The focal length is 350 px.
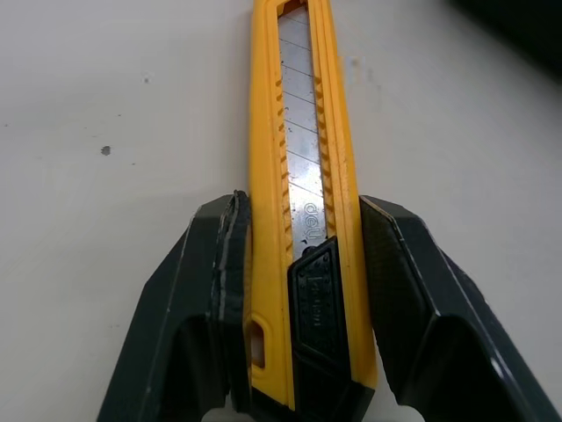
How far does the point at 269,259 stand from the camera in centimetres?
8.8

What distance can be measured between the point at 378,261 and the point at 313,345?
0.025 meters

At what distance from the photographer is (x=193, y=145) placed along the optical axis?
0.404 feet

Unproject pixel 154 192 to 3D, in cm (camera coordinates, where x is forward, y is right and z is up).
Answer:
(12.0, -4.4, 0.6)

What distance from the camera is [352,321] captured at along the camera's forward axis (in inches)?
3.19

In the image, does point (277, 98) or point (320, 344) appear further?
point (277, 98)

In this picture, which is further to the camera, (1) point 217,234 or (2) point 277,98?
(2) point 277,98

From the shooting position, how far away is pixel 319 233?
9.4 cm

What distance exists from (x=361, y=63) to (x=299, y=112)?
0.038 metres

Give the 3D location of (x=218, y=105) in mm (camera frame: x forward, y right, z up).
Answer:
(127, -23, 39)

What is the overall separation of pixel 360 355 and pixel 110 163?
0.358ft

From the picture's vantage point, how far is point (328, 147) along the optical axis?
4.14 inches

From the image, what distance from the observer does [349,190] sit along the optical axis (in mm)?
98

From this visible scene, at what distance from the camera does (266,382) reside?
78mm

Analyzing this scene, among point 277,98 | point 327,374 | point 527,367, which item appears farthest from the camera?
point 277,98

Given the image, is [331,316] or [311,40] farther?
[311,40]

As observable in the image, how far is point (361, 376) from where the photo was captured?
7.7cm

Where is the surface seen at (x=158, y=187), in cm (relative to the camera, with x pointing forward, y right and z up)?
(12.0, -4.3, 0.8)

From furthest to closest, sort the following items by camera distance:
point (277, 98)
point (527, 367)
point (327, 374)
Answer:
point (277, 98) > point (327, 374) > point (527, 367)

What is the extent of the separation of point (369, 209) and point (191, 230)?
0.044m

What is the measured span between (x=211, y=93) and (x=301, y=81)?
0.035 meters

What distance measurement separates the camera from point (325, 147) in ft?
0.353
